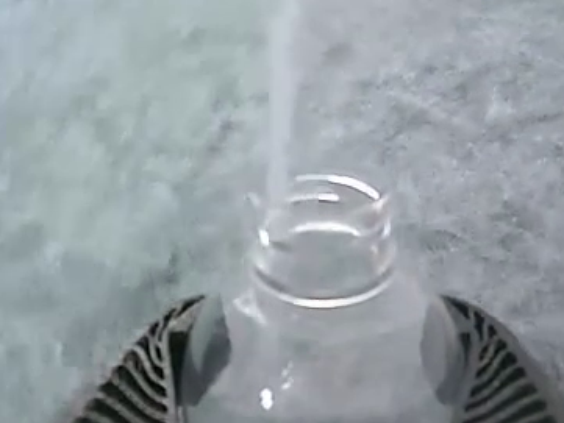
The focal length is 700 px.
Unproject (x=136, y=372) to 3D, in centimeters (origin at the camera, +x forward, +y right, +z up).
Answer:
(10.9, -2.2, -2.4)

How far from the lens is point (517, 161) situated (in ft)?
0.782

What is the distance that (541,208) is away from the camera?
228mm

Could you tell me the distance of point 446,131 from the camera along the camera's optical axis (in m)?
0.245

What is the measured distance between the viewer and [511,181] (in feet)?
0.767

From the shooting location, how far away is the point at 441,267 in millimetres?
212

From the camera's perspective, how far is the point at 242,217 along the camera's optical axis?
21.9cm

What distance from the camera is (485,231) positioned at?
0.223 m

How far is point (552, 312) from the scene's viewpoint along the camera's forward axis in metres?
0.209

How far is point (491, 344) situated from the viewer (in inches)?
4.48
